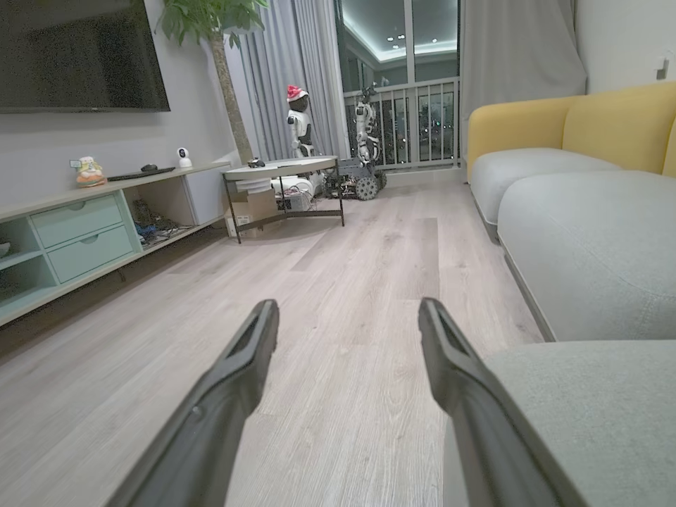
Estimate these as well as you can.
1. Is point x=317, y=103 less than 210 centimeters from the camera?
No
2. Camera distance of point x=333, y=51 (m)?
Maybe 3.483 meters.
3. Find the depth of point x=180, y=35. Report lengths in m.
2.472 meters.
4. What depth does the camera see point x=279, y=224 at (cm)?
The depth is 270.4 centimeters.
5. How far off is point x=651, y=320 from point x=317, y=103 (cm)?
roughly 360.1 centimeters
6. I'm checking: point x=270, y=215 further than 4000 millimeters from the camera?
No
